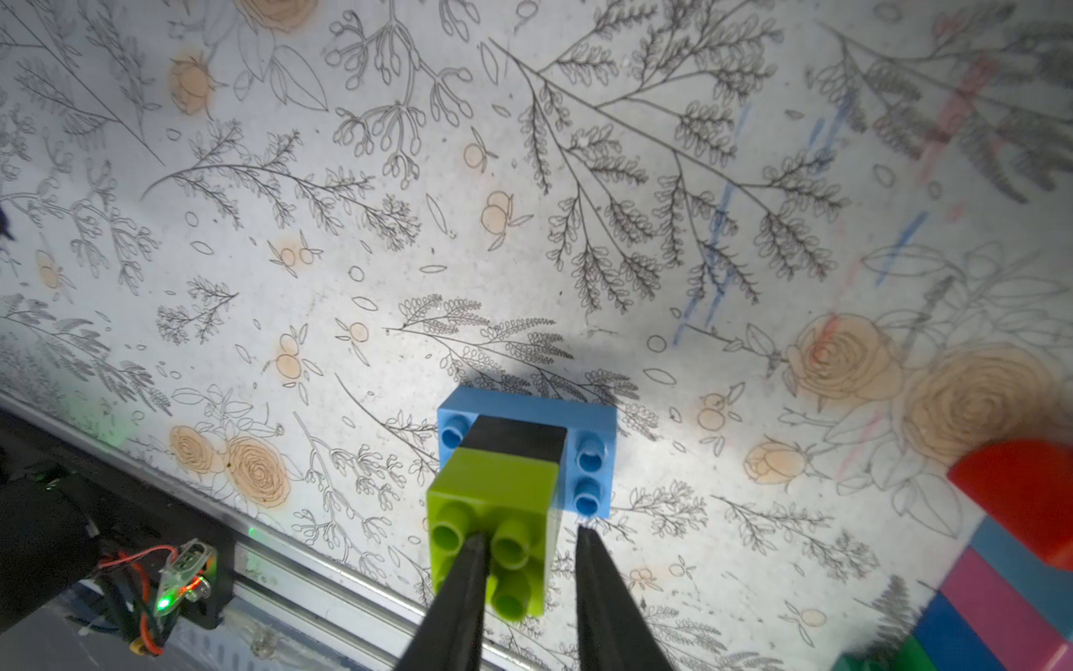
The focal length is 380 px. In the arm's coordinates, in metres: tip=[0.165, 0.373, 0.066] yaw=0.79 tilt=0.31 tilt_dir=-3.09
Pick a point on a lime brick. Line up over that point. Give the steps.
Lime brick: at (494, 483)
Spot straight below the gripper: (533, 550)
Gap right in the picture ≈ -0.012 m
Gap up in the picture ≈ 0.012 m
Picture right, in the arm's axes = (cos(yaw), sin(yaw)) = (cos(0.79), sin(0.79)) = (0.704, 0.710)
Picture up, in the arm's axes = (-sin(yaw), cos(yaw)) = (-0.710, 0.704)
Move = gap right × picture right + gap up × picture up = -0.012 × (0.704, 0.710) + 0.012 × (-0.710, 0.704) = (-0.017, 0.000) m
Target = tip + move = (0.165, 0.373) + (-0.017, 0.000) = (0.148, 0.373) m
Distance to move = √((-0.017)² + 0.000²) = 0.017 m
Lined up already (within 0.02 m)? 0.017 < 0.02, so yes
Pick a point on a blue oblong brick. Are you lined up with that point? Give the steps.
Blue oblong brick: at (525, 406)
Spot straight below the gripper: (533, 550)
Gap right in the picture ≈ -0.015 m
Gap up in the picture ≈ 0.015 m
Picture right, in the arm's axes = (cos(yaw), sin(yaw)) = (cos(0.79), sin(0.79)) = (0.704, 0.710)
Picture up, in the arm's axes = (-sin(yaw), cos(yaw)) = (-0.710, 0.704)
Move = gap right × picture right + gap up × picture up = -0.015 × (0.704, 0.710) + 0.015 × (-0.710, 0.704) = (-0.021, 0.000) m
Target = tip + move = (0.165, 0.373) + (-0.021, 0.000) = (0.144, 0.373) m
Distance to move = √((-0.021)² + 0.000²) = 0.021 m
Lined up (within 0.02 m)? 0.021 ≥ 0.02, so no
